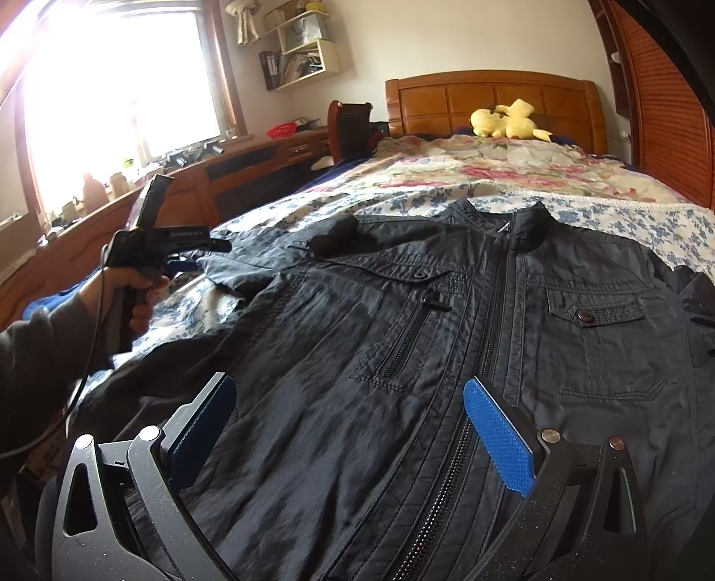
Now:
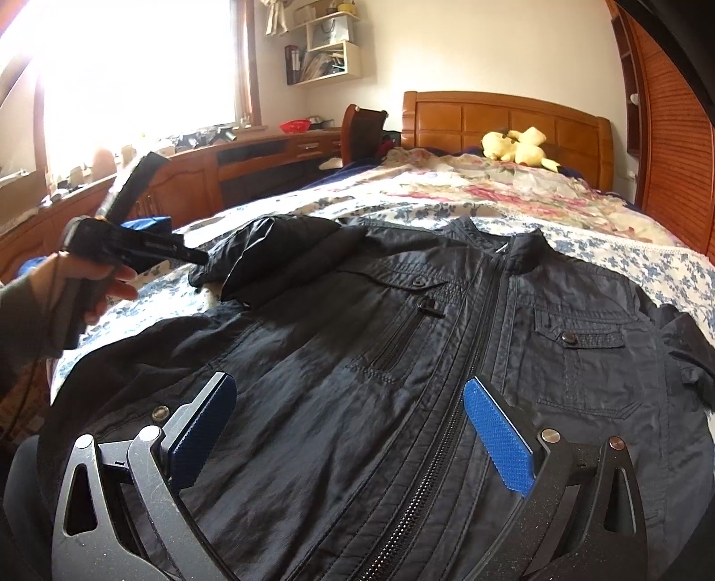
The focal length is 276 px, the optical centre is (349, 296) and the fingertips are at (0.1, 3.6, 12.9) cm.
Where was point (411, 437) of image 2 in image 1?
[424, 449]
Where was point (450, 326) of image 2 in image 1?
[458, 319]
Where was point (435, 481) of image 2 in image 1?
[451, 496]
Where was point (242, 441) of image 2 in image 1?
[250, 467]
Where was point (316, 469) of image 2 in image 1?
[323, 493]
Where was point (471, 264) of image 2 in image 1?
[474, 248]
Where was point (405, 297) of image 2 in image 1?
[408, 292]
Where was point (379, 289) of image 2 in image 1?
[379, 284]
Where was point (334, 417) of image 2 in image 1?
[339, 434]
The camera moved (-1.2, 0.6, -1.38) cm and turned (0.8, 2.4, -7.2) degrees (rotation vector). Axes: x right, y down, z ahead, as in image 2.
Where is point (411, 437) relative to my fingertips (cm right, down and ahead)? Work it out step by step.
Same point in image 1: (424, 449)
Lens distortion: too large to triangulate
Depth by eye ≈ 13.8 cm
Right of the camera ≈ 3.5 cm
Down from the camera ≈ 7.9 cm
From the fingertips = (right, down, depth) - fingertips = (3.5, 7.9, 13.8) - (0.1, 3.6, 12.9) = (3.4, 4.3, 0.9) cm
Is that point where the fingertips would close? no
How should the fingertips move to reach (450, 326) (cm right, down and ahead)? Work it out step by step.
Same point in image 1: (458, 319)
Lens distortion: small
With the camera's turn undone = (458, 319) rotated by (-0.8, -2.4, 7.2) degrees = (441, 335)
Parallax in x = 441 - 450 = -9 px, too small to triangulate
Depth by eye ≈ 23.7 cm
Right of the camera ≈ 9.1 cm
Down from the camera ≈ 2.7 cm
From the fingertips = (right, down, depth) - fingertips = (9.1, 2.7, 23.7) - (0.1, 3.6, 12.9) = (9.0, -0.9, 10.8) cm
Is that point where the fingertips would close? no
